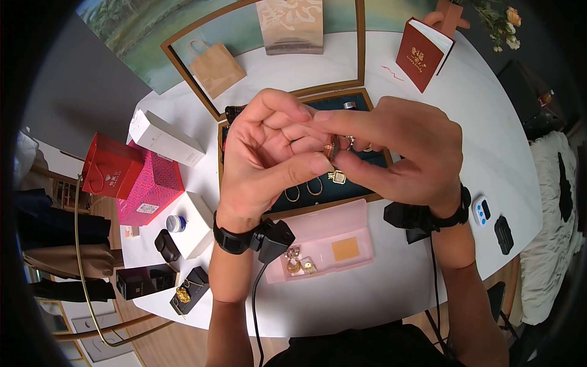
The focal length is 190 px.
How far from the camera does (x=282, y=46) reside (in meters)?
0.445

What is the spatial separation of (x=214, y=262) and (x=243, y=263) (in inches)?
1.93

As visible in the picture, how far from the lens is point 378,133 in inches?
3.49

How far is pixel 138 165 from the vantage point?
1.180ft

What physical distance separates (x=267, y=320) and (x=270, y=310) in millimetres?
29

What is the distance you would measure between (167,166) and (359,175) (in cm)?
46.2

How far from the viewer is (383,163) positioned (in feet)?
0.420

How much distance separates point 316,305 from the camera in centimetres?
32.4

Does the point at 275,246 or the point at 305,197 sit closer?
the point at 275,246

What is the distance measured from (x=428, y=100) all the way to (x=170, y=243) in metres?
0.740

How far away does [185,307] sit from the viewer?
1.148 ft

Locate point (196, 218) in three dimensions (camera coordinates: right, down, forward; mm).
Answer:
(-203, 71, 353)

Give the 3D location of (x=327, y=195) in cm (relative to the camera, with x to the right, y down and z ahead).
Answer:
(6.4, 2.4, 35.4)

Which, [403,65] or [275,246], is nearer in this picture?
[275,246]

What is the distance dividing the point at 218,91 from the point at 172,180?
0.309 metres

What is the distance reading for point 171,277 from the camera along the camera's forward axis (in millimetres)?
368

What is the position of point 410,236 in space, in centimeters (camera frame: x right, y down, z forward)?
(22.2, 10.1, 30.0)

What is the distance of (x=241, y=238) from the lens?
209mm

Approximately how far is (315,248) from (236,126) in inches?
10.93

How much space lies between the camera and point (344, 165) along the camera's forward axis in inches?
5.03
